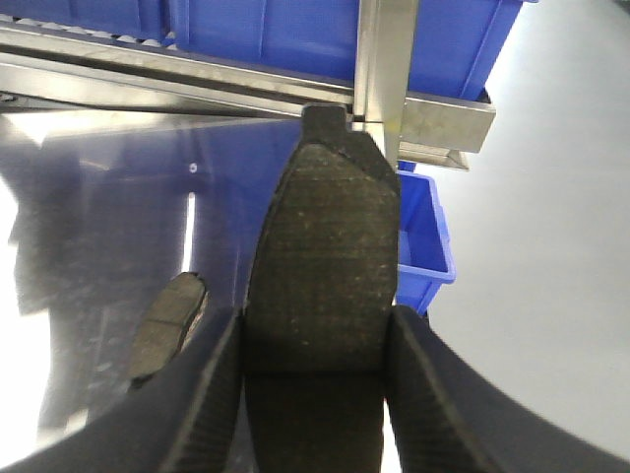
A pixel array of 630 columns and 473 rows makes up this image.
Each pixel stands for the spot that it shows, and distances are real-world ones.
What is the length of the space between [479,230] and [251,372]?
1728 millimetres

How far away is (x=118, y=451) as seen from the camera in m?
0.062

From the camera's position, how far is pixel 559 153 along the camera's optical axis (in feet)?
6.973

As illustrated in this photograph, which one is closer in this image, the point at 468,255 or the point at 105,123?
the point at 105,123

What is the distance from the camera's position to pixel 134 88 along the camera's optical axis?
624mm

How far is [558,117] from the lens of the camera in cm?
236.0

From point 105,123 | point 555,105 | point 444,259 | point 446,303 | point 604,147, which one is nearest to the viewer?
point 105,123

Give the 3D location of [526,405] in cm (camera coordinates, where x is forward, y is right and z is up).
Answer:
(122.9, 53.2, -46.6)

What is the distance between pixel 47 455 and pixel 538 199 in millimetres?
2020

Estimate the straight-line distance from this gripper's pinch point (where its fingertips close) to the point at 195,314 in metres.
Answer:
0.282

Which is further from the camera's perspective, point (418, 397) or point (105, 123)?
point (105, 123)

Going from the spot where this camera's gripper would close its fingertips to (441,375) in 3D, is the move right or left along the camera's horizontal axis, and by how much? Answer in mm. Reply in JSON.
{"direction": "right", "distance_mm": 22}

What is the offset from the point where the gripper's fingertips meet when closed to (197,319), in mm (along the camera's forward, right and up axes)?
(262, -92, -48)

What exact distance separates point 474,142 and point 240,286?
1.437 ft

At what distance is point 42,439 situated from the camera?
31.1 cm

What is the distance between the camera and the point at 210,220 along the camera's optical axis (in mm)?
475

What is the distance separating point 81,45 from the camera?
0.631 metres

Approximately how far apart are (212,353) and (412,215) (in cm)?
121.6

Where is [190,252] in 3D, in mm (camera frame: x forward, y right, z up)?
(439, -112, -29)

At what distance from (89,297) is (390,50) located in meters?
0.413

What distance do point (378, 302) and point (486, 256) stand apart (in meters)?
1.624

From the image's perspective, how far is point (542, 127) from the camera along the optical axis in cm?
229.2

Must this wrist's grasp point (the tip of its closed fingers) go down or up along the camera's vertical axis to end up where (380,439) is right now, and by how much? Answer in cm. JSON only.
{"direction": "down", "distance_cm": 2.5}

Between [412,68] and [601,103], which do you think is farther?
[601,103]

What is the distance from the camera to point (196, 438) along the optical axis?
0.237 feet

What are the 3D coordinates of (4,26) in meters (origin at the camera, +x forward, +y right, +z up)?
(0.624, -0.397, 0.249)

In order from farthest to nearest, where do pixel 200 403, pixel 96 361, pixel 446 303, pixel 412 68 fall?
pixel 446 303 > pixel 412 68 > pixel 96 361 > pixel 200 403
